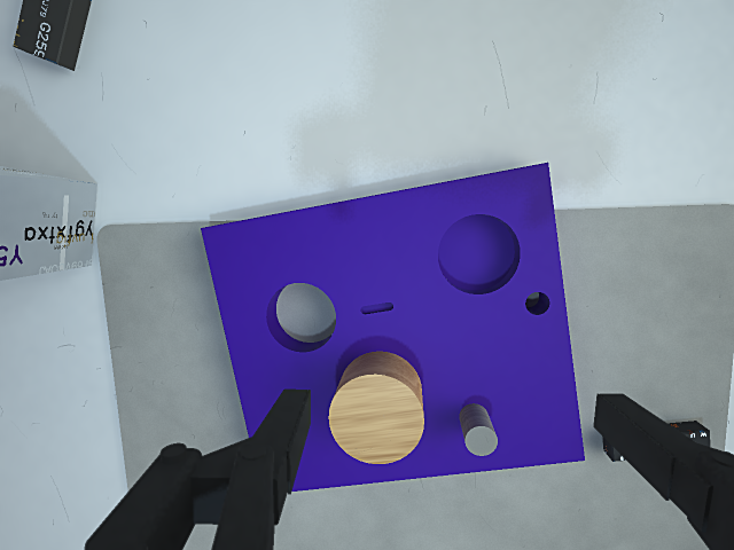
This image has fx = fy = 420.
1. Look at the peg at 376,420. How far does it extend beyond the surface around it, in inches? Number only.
1.5
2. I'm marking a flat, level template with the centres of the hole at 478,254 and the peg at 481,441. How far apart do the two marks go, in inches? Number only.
3.9
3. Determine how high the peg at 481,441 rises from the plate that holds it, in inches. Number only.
1.1
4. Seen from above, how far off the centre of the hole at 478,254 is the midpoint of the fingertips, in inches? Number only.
1.6
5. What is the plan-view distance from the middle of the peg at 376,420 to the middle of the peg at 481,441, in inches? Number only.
2.3
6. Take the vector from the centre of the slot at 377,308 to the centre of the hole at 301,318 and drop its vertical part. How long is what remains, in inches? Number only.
1.8
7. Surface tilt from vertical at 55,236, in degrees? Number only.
0
